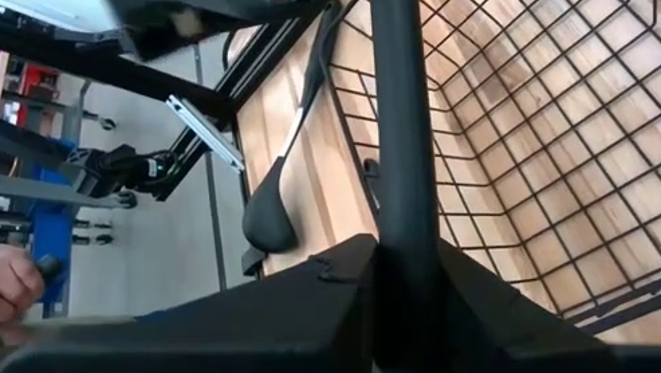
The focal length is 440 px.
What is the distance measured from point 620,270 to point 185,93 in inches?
23.78

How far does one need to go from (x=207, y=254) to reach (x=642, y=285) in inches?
97.40

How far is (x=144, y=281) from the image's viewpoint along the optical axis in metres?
3.15

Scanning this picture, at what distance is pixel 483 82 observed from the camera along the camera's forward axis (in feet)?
1.24

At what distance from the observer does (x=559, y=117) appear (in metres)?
0.32

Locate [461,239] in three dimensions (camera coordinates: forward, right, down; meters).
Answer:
(0.370, 0.114, 0.046)

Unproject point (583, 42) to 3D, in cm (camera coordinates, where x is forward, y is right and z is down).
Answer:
(31.8, 19.4, -11.0)

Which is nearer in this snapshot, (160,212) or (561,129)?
(561,129)

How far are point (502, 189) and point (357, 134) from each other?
19.2cm

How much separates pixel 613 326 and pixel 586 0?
24.1 cm

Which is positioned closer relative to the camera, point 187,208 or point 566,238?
point 566,238

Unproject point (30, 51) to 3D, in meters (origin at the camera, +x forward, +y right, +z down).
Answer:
(0.545, -0.362, -0.163)

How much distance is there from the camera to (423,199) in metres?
0.09

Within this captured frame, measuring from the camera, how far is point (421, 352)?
0.267 ft

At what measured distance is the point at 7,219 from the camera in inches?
132.28

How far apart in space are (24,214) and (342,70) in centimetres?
371.2

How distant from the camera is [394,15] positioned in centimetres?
9.4

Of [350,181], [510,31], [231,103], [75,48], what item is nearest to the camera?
[510,31]

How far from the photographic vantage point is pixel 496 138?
361mm

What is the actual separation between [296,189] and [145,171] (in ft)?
1.34

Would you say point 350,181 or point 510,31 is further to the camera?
point 350,181

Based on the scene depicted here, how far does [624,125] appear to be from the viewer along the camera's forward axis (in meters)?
0.29

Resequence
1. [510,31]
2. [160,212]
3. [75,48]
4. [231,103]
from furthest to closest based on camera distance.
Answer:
[160,212] > [231,103] > [75,48] > [510,31]
